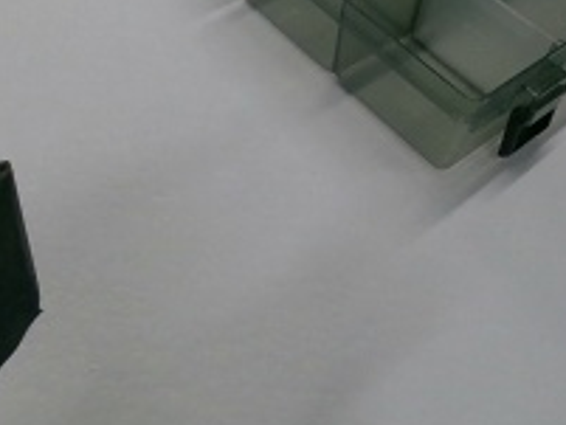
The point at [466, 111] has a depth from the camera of 203 mm.
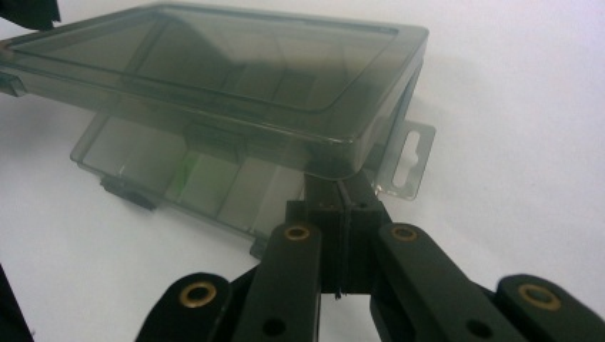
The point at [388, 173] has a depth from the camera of 192 mm.
